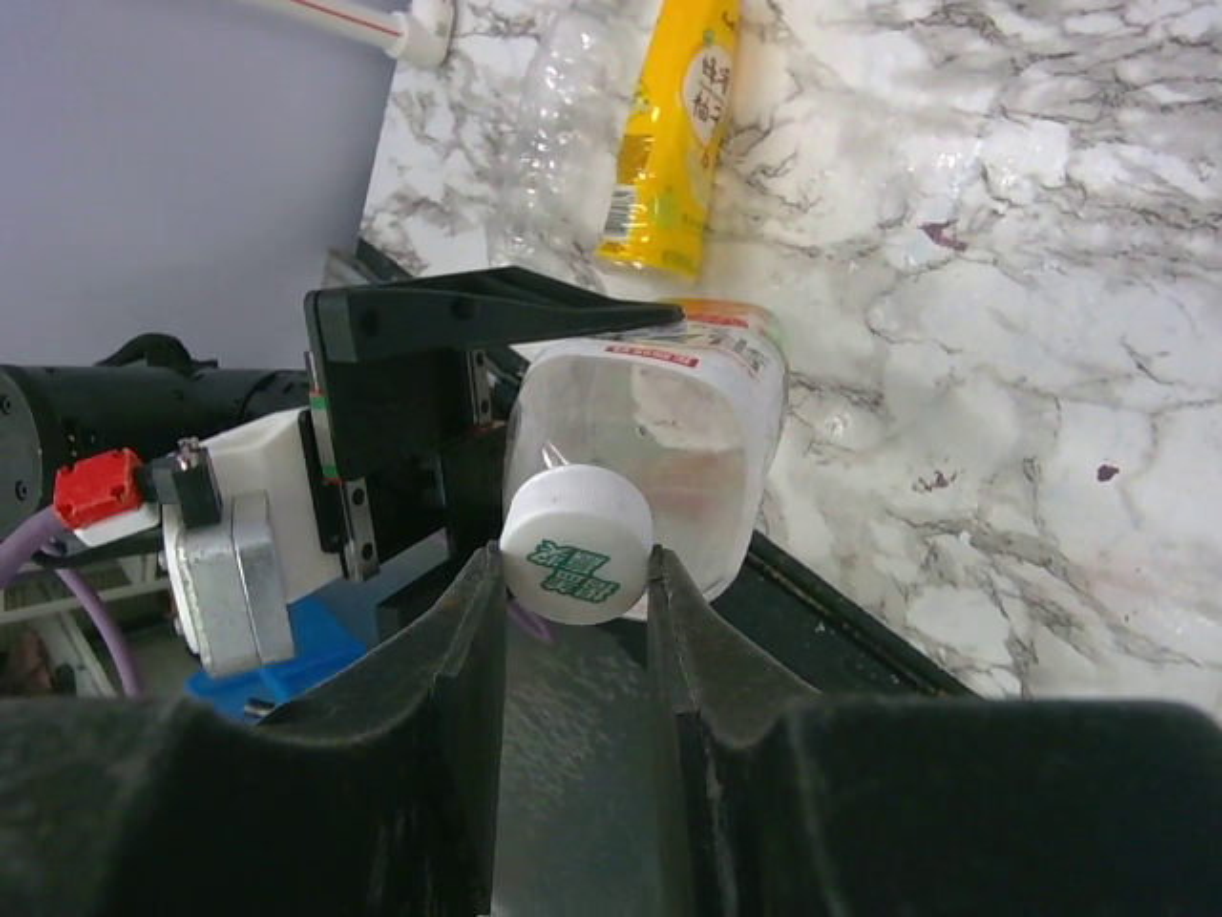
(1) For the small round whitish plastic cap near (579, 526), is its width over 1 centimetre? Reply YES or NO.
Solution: YES
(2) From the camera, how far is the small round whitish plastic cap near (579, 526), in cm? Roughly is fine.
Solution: I'd estimate 14 centimetres.
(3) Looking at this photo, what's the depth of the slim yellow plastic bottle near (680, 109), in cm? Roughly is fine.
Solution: Depth: 42 centimetres.
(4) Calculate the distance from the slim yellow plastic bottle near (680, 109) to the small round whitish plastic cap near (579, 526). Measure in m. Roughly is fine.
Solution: Estimated: 0.35 metres.
